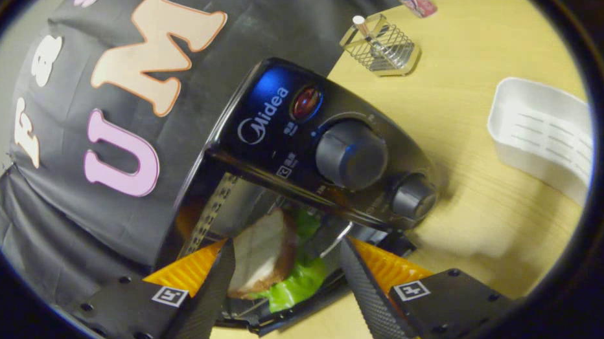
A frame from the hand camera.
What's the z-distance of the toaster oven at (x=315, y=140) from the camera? approx. 0.105 m
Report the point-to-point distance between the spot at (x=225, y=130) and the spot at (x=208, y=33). approx. 0.625 m
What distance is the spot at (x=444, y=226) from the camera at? approx. 0.167 m
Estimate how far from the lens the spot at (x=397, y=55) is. approx. 0.272 m
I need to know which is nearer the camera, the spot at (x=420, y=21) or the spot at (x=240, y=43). the spot at (x=420, y=21)
